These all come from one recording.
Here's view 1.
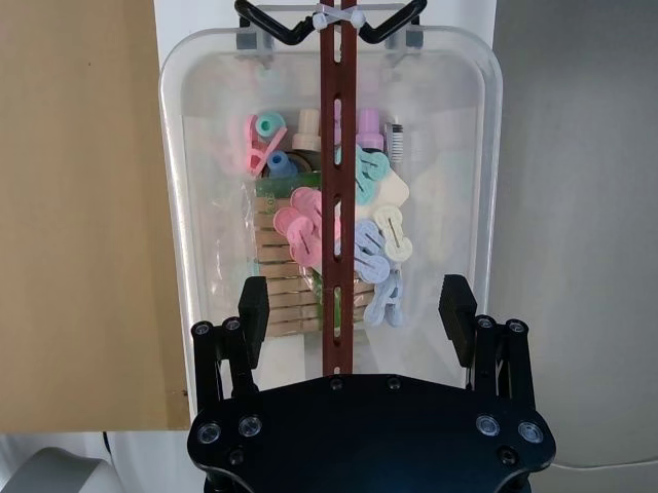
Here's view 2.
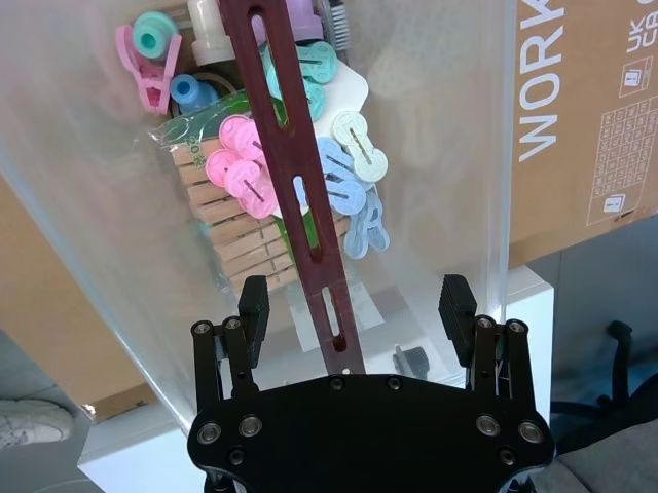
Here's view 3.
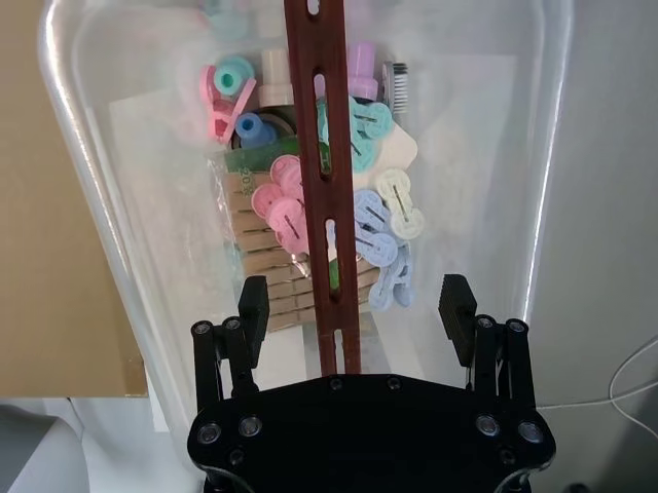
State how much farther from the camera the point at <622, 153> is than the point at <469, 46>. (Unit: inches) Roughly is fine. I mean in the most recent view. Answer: 26 inches
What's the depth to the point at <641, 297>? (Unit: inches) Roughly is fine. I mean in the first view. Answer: 41 inches
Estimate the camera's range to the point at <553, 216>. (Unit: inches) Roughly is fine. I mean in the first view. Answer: 40 inches
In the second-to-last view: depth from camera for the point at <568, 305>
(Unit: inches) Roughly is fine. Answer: 48 inches
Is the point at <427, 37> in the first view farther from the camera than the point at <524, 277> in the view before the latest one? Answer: No
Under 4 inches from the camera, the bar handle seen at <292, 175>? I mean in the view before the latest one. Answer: No
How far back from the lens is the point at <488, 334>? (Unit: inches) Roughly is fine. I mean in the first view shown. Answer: 6 inches
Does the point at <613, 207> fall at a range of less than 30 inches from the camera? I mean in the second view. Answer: Yes
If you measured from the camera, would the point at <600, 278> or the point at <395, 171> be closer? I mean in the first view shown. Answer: The point at <395, 171>
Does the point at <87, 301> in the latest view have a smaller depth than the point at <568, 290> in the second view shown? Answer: Yes
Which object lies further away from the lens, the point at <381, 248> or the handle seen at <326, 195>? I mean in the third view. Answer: The point at <381, 248>
